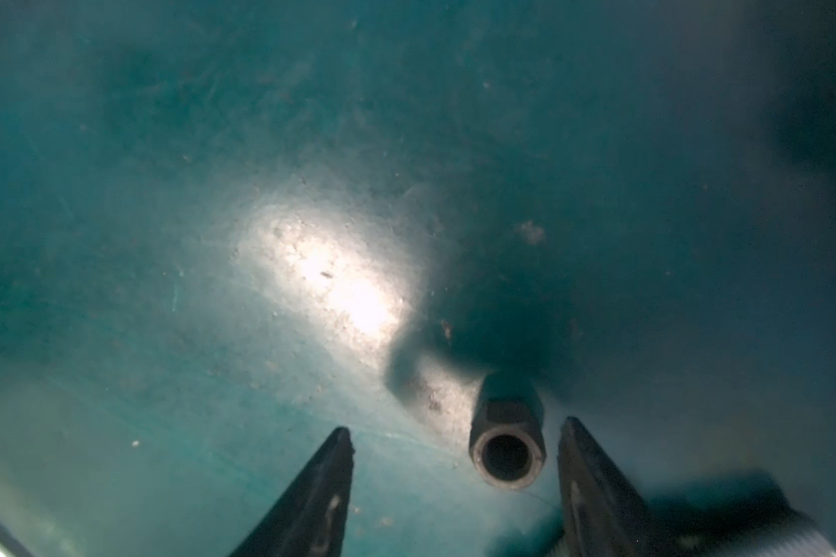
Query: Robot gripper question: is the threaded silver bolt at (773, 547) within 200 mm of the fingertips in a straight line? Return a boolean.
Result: True
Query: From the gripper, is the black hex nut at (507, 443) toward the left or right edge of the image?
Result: right
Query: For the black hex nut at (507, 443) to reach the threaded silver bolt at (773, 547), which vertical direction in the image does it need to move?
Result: down
